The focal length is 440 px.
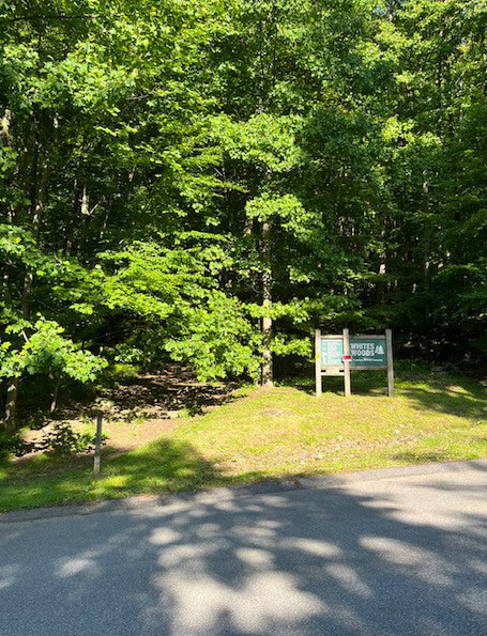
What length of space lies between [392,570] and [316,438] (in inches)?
224

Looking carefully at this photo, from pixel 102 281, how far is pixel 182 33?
5.71m

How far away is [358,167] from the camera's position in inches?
486

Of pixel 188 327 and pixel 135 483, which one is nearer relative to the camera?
pixel 135 483

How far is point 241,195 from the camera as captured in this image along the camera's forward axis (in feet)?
47.7

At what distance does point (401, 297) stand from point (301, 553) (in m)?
17.1

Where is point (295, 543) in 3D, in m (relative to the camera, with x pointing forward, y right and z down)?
(3.79, 0.46, 1.96)

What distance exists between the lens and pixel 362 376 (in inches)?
639

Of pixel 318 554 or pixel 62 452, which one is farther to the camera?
pixel 62 452

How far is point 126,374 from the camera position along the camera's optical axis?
16493 millimetres

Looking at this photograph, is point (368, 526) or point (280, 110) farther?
point (280, 110)

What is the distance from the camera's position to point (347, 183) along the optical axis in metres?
14.1

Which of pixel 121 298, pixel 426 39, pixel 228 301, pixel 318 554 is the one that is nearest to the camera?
pixel 318 554

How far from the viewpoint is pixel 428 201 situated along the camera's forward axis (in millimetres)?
19682

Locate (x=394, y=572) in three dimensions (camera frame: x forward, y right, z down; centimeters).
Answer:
(314, 109, 183)

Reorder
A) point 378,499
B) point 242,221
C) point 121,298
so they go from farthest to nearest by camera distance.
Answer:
point 242,221
point 121,298
point 378,499

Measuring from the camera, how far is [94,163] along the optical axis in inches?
448

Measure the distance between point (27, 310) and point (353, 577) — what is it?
9.42 meters

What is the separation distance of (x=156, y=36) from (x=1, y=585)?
9.55m

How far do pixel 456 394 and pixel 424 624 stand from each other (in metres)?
11.9

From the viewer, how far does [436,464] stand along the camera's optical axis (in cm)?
619

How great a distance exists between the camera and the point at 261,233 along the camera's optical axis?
14.1 metres

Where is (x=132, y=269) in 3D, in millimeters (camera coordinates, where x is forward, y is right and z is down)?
(9570, -2446, -1059)
